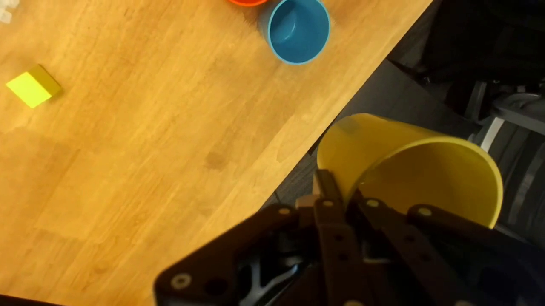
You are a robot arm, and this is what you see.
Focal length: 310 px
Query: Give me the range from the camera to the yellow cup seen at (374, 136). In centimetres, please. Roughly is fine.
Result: 15 cm
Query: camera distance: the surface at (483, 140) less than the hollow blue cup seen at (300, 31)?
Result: no
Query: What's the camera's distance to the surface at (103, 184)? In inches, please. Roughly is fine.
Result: 18 in
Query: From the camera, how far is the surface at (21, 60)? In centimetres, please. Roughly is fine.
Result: 36 cm
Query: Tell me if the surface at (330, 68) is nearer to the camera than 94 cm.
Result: yes
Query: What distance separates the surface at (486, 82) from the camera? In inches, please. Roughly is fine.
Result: 51 in
